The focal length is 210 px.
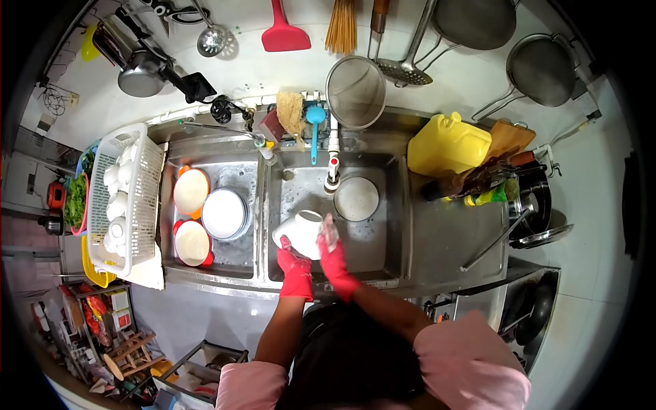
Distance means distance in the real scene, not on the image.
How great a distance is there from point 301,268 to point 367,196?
1.717ft

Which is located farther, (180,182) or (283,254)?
(180,182)

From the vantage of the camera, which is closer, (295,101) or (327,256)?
(295,101)

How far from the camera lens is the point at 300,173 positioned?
92.1 cm

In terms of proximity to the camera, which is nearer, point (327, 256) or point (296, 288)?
point (296, 288)

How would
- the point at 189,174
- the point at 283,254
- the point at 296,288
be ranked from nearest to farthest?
the point at 296,288, the point at 283,254, the point at 189,174

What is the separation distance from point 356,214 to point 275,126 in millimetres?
519

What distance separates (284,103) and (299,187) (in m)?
0.45

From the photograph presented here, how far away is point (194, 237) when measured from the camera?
83.5 cm

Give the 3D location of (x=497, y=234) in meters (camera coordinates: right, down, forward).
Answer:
(0.812, 0.125, 0.692)

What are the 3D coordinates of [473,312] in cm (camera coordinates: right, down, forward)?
(29.2, 20.0, 27.8)

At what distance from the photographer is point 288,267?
513 millimetres

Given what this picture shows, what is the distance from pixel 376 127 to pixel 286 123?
0.34 m

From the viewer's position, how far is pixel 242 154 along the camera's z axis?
2.485 ft

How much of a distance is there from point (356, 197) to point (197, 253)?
0.76 m

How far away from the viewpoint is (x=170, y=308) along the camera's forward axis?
1471 mm

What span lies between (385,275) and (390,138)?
552mm

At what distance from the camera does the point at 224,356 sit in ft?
4.18

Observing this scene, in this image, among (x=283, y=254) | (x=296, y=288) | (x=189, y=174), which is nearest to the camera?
(x=296, y=288)

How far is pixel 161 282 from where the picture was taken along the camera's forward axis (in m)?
0.66

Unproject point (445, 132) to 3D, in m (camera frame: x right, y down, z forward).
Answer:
(0.324, -0.193, 0.446)

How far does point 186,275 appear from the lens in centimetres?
66.3

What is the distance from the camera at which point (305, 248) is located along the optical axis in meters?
0.58
